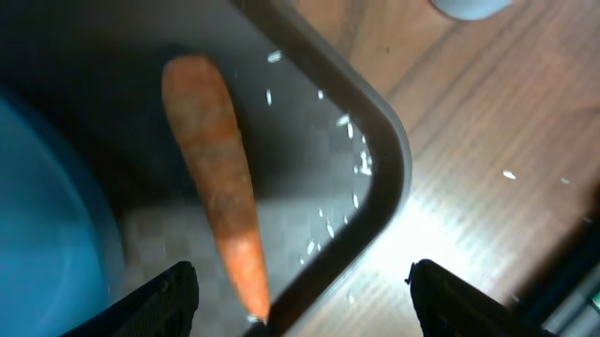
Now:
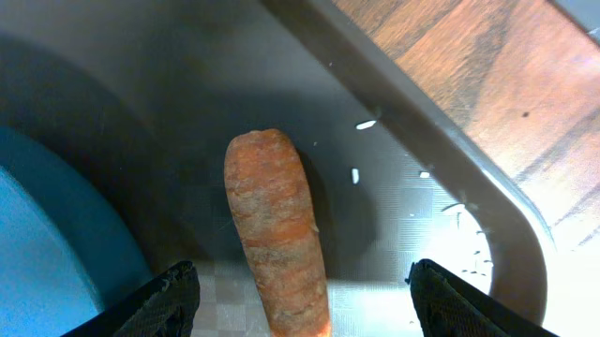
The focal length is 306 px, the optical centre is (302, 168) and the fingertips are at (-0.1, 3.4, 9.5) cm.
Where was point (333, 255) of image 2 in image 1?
[258, 173]
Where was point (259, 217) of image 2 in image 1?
[193, 120]
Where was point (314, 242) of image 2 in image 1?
[238, 143]
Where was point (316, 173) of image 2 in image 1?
[238, 98]
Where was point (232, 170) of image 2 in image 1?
[168, 86]
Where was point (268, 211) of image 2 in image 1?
[200, 114]
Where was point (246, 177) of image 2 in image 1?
[180, 89]
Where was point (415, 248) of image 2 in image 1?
[318, 157]
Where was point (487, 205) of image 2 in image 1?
[366, 117]
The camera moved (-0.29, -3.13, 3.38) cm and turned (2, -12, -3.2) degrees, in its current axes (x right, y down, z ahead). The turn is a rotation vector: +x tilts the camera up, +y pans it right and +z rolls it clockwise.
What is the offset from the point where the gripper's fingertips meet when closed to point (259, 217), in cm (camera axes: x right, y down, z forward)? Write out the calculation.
Same point in image 1: (193, 120)
Lens distortion: small
With the camera's turn undone = (193, 120) rotated by (-2, 12, 3.2) degrees = (264, 129)
Shift in y = 129 - 217 = -88 px
Pixels from centre = 129 - 168 = -39 px
Depth = (focal length * move down - pixels from centre * move ahead) / shift = (306 * (-3.13) - (-39) * 3.38) / (-88) = (-957.78 - (-131.82)) / (-88) = -825.96 / (-88) = 9.4 cm
Right of the camera = (x - centre x) * depth / focal length = (259 - 302) * 9.4 / 306 = -1.3 cm
Down from the camera = (y - centre y) * depth / focal length = (217 - 168) * 9.4 / 306 = 1.5 cm
Offset = (right, down, depth) - fingertips = (-1.3, 1.5, 9.4) - (-0.1, 3.4, 9.5) = (-1.2, -1.9, -0.1) cm
Is that point where the fingertips would close? maybe
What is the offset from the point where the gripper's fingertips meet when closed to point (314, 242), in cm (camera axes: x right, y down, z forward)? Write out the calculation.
Same point in image 1: (238, 143)
Lens distortion: small
With the camera's turn undone = (238, 143) rotated by (-2, 12, 3.2) degrees = (304, 152)
Shift in y = 152 - 242 = -90 px
Pixels from centre = 152 - 168 = -16 px
Depth = (focal length * move down - pixels from centre * move ahead) / shift = (306 * (-3.13) - (-16) * 3.38) / (-90) = (-957.78 - (-54.08)) / (-90) = -903.7 / (-90) = 10.0 cm
Right of the camera = (x - centre x) * depth / focal length = (314 - 302) * 10.0 / 306 = 0.4 cm
Down from the camera = (y - centre y) * depth / focal length = (242 - 168) * 10.0 / 306 = 2.4 cm
Offset = (right, down, depth) - fingertips = (0.4, 2.4, 10.0) - (-0.1, 3.4, 9.5) = (0.5, -1.0, 0.5) cm
Is that point where the fingertips would close? maybe
